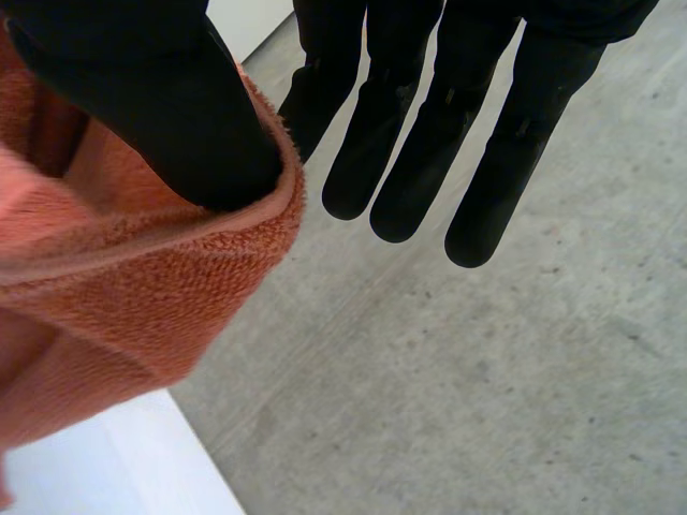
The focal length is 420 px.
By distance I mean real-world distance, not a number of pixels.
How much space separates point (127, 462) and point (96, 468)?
49 mm

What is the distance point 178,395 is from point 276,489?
0.234 meters

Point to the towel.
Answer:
(129,290)

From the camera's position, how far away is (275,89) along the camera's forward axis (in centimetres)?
88.2

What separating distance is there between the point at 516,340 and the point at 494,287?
0.270 feet

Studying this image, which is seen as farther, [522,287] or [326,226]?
[326,226]

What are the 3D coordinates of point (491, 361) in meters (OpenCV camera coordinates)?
(0.213, 0.151, 0.594)

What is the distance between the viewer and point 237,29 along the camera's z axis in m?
0.881

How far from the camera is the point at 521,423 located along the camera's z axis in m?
0.559

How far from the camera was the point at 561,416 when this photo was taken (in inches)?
21.51

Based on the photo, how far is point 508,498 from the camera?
0.536 m

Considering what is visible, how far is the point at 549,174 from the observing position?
2.138 feet

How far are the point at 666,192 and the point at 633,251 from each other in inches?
3.94

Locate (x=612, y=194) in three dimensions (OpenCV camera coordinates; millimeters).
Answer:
(399, -87, 614)

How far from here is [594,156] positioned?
640mm

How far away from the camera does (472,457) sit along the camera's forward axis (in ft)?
1.848

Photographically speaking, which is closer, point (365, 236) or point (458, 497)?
point (458, 497)
